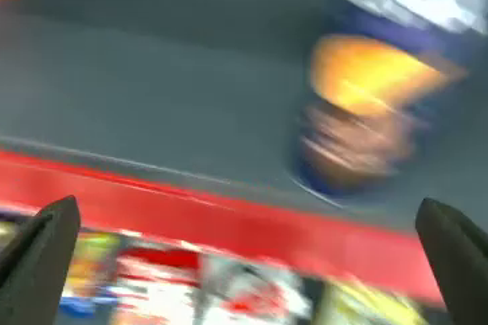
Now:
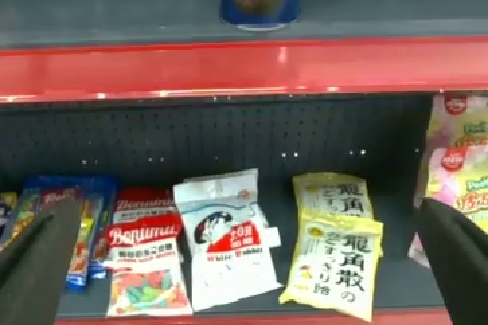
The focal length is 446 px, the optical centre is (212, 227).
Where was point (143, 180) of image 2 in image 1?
hidden
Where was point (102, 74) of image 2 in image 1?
[119, 208]
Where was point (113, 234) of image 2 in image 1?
[128, 261]
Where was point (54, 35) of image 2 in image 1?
[70, 143]
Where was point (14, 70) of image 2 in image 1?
[14, 179]
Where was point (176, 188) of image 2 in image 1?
hidden
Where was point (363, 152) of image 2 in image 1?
hidden
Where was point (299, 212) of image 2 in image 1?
hidden
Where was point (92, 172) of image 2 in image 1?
hidden
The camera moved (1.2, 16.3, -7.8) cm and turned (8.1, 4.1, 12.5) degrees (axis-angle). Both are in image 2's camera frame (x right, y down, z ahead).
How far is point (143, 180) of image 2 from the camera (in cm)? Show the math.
Match in image 1: hidden, so can't triangulate
Estimated depth: about 83.6 cm
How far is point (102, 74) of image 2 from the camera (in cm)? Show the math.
Match in image 1: (119, 208)
Lens distortion: small
Corrected for the turn = (119, 208) rotated by (-8.1, -4.1, -12.5) degrees = (90, 296)
Shift in y = 296 - 74 = 222 px
Pixels from centre = 296 - 227 = 69 px
Depth = (focal length * move down - pixels from centre * move ahead) / shift = (446 * 16.3 - 69 * (-7.8)) / 222 = (7269.8 - (-538.2)) / 222 = 7808 / 222 = 35.2 cm
